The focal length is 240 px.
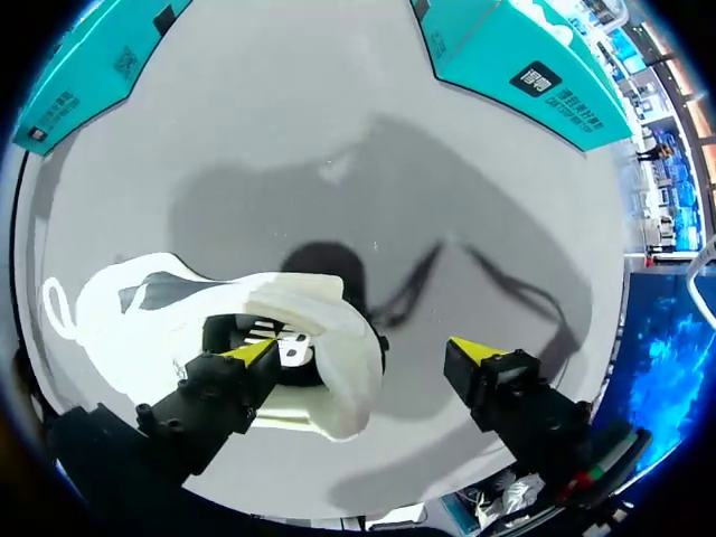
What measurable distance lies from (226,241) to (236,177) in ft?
0.18

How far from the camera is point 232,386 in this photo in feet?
0.21

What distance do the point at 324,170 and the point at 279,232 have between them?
0.210 feet

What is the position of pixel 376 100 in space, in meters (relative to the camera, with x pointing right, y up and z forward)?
(0.013, 0.155, 0.197)

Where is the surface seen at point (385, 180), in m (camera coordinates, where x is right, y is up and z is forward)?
(0.019, 0.067, 0.199)

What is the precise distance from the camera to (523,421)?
0.144ft

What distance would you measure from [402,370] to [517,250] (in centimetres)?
18.3

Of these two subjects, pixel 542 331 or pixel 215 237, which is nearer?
pixel 215 237

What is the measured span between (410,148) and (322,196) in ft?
0.31

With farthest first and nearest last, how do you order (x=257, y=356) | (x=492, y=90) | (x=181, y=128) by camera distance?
(x=492, y=90)
(x=181, y=128)
(x=257, y=356)

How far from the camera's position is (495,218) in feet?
0.73

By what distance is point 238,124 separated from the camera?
17.2 centimetres

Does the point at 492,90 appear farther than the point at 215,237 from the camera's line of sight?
Yes

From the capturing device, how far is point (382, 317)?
0.658 feet

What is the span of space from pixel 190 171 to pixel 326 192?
132mm

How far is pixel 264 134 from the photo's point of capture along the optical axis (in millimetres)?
178

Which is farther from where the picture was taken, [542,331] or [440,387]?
[542,331]

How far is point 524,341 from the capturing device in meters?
0.24

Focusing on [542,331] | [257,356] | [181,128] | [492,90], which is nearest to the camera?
[257,356]

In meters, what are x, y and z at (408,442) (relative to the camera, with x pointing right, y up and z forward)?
(0.053, -0.213, 0.209)

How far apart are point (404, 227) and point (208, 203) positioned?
6.82 inches

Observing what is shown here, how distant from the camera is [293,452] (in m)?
0.18

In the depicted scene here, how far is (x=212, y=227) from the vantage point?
171 millimetres
